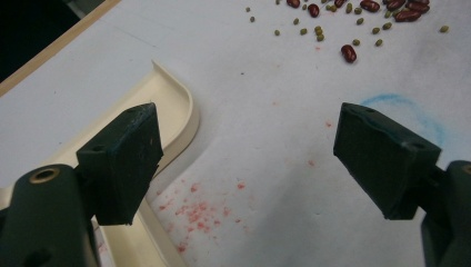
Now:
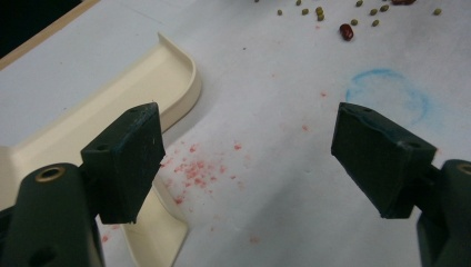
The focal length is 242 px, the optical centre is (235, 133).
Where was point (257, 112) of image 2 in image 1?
[259, 146]
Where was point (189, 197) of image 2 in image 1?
[192, 244]
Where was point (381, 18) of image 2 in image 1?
[384, 37]
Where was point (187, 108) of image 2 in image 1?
[185, 143]
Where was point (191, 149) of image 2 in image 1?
[192, 189]
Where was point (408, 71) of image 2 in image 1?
[418, 97]
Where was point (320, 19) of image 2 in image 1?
[320, 39]
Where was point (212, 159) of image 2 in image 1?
[215, 200]
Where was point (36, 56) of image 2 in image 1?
[30, 85]
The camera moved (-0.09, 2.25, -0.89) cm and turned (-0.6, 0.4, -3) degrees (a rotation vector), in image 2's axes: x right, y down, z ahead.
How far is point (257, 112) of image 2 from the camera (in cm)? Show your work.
Same point in image 1: (259, 146)
Lens distortion: small
Corrected for the turn = (259, 146) rotated by (0.6, -0.4, 3) degrees = (257, 145)
Shift in y = 145 - 112 = 33 px
Pixels from centre = 145 - 133 = 12 px
Depth = (focal length * move down - pixels from centre * move ahead) / shift = (242 * 2.25 - 12 * (-0.89)) / 33 = (544.5 - (-10.68)) / 33 = 555.18 / 33 = 16.8 cm
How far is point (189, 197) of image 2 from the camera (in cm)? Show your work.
Same point in image 1: (192, 244)
Lens distortion: small
Corrected for the turn = (192, 244) rotated by (0.6, -0.4, 3) degrees = (185, 239)
Shift in y = 239 - 197 = 42 px
Pixels from centre = 239 - 133 = 106 px
Depth = (focal length * move down - pixels from centre * move ahead) / shift = (242 * 2.25 - 106 * (-0.89)) / 42 = (544.5 - (-94.34)) / 42 = 638.84 / 42 = 15.2 cm
